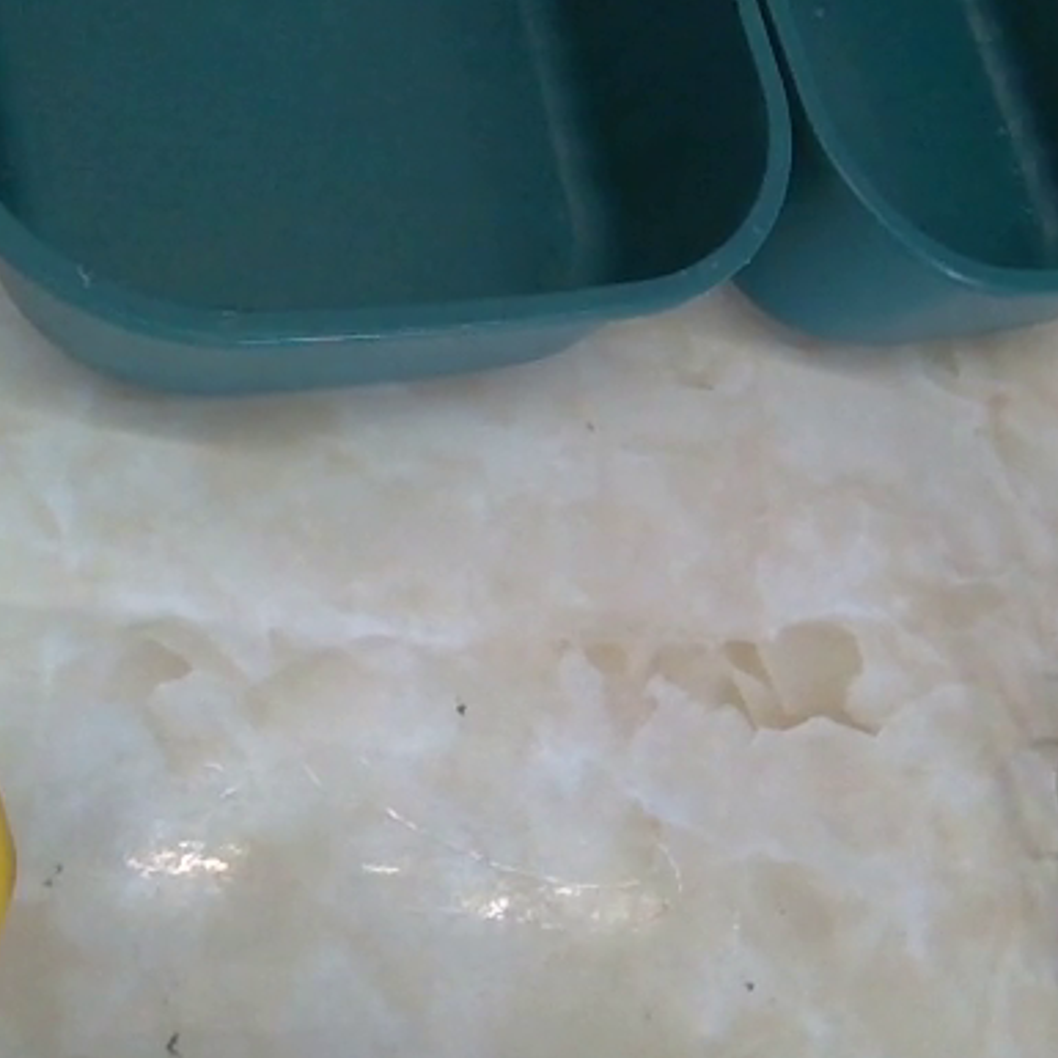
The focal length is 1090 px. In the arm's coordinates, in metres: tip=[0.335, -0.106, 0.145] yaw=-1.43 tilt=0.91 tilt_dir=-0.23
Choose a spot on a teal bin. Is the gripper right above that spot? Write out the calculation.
Teal bin: pixel (309, 72)
Going straight down, the gripper lands at: (256, 837)
Error right in the picture ≈ -0.006 m (as if seen from straight overhead; perspective puts the point's pixel right of the landing spot)
Error up in the picture ≈ 0.171 m
Picture right, in the arm's axes = (cos(yaw), sin(yaw)) = (cos(-1.43), sin(-1.43)) = (0.140, -0.990)
Picture up, in the arm's axes = (-sin(yaw), cos(yaw)) = (0.990, 0.140)
Move = error right × picture right + error up × picture up = -0.006 × (0.140, -0.990) + 0.171 × (0.990, 0.140) = (0.168, 0.030) m
Target = tip + move = (0.335, -0.106) + (0.168, 0.030) = (0.503, -0.076) m
Distance to move = √(0.168² + 0.030²) = 0.171 m
Lined up (within 0.02 m)? 0.171 ≥ 0.02, so no
